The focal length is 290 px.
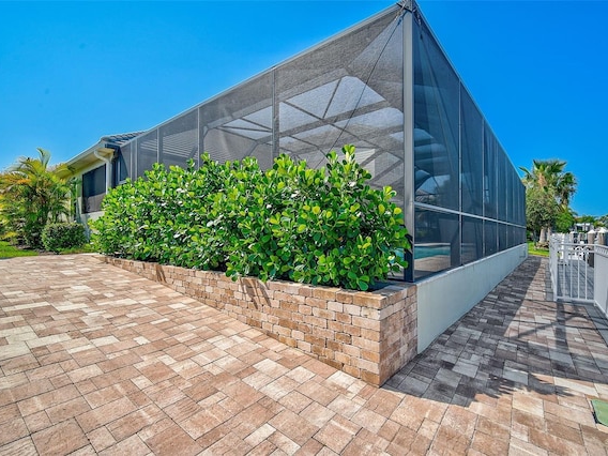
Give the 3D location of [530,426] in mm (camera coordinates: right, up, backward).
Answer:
(1624, -1420, -2038)

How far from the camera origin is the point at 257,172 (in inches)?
155

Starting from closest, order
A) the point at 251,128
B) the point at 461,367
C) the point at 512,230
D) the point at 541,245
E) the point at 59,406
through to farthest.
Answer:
the point at 59,406
the point at 461,367
the point at 251,128
the point at 512,230
the point at 541,245

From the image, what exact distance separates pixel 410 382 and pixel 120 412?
2329 millimetres

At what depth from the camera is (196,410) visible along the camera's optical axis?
215 centimetres

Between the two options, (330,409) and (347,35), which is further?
(347,35)

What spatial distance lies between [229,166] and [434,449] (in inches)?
174

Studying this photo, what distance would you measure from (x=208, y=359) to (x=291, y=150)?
2966 mm

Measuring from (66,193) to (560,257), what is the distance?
20842mm

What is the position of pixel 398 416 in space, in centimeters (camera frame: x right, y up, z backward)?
(71, -140, -214)

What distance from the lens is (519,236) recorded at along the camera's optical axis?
1308 centimetres

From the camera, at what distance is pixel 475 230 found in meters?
5.81

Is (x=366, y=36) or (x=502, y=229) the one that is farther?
(x=502, y=229)

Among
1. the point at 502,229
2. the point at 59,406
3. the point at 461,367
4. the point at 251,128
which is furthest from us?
the point at 502,229

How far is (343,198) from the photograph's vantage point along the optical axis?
9.78 ft

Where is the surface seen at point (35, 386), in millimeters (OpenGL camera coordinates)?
(-2066, -1228, -2293)

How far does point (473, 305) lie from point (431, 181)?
2.92 m

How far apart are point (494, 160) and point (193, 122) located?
793 centimetres

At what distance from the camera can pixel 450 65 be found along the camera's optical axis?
4704 millimetres

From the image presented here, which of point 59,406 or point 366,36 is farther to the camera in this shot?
point 366,36

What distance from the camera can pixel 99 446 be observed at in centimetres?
176

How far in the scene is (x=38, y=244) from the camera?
11207 millimetres

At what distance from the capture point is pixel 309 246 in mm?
3128
